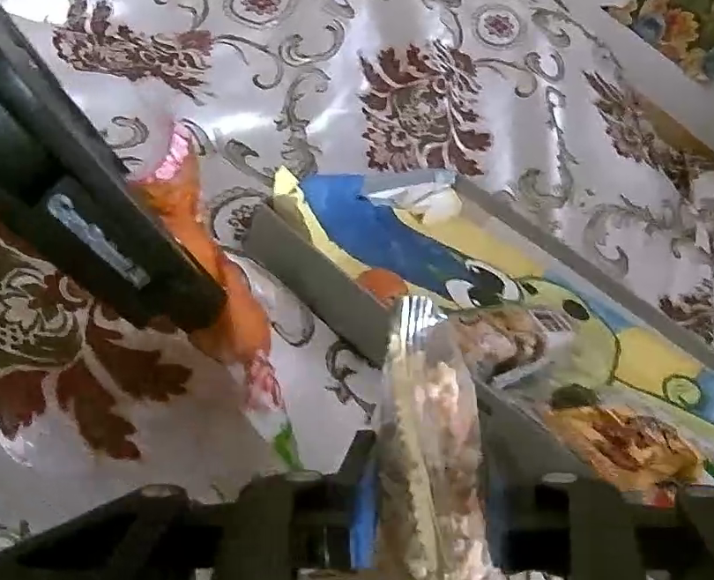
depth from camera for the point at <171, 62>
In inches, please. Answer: 20.7
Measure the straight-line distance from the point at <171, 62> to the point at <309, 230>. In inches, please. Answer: 9.9
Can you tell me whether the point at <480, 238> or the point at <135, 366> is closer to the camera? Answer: point at <135, 366>
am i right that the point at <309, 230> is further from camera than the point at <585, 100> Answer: no
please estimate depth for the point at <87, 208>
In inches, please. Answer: 4.0
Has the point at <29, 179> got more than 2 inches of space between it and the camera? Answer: yes
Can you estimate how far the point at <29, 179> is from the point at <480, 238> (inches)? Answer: 18.9
